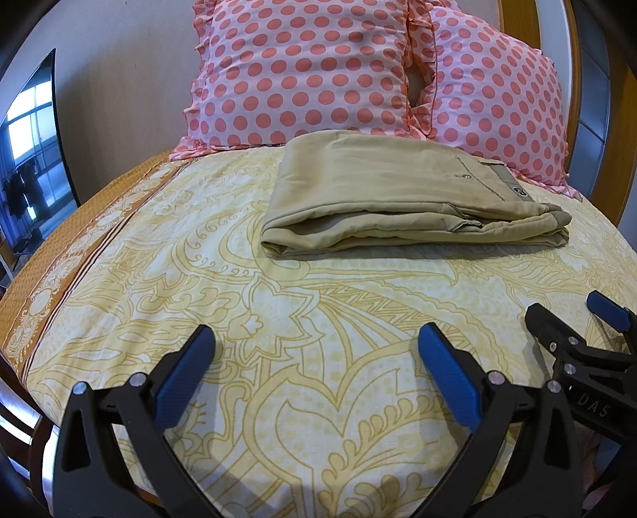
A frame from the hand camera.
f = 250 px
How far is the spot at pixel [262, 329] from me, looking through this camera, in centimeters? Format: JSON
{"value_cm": 11.6}
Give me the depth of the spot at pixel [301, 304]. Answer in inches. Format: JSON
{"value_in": 5.1}
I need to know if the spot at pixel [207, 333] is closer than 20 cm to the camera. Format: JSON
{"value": true}
